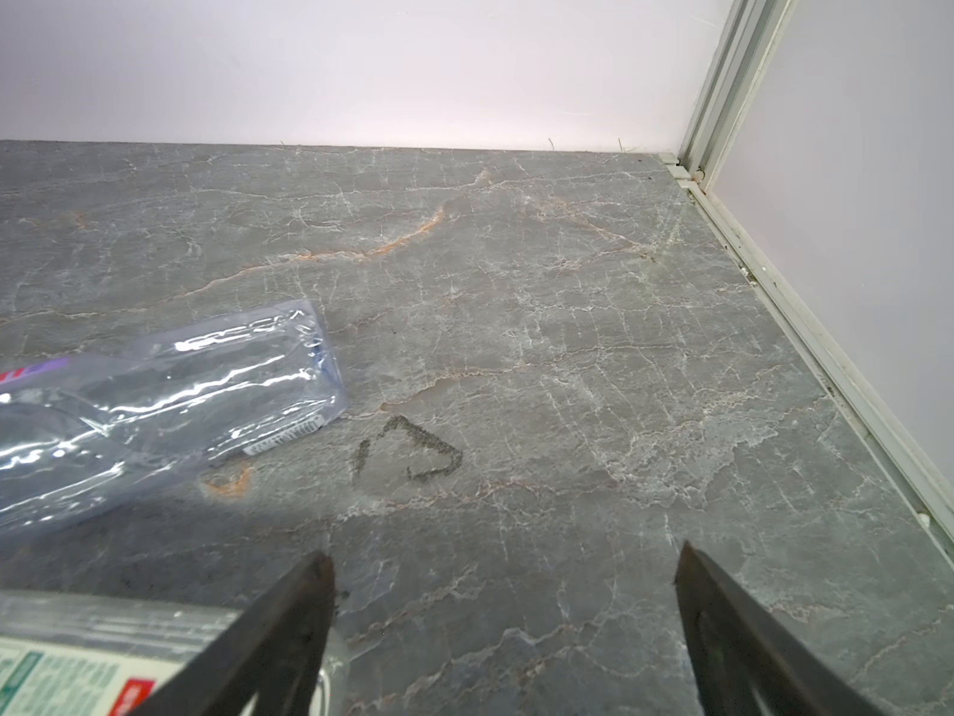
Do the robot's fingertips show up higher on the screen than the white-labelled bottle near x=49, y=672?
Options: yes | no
yes
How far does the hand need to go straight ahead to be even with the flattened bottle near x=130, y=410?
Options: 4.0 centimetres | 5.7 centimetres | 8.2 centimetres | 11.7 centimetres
5.7 centimetres
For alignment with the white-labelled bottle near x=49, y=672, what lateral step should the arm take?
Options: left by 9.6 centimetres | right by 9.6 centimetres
left by 9.6 centimetres
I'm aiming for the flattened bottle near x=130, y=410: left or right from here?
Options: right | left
left
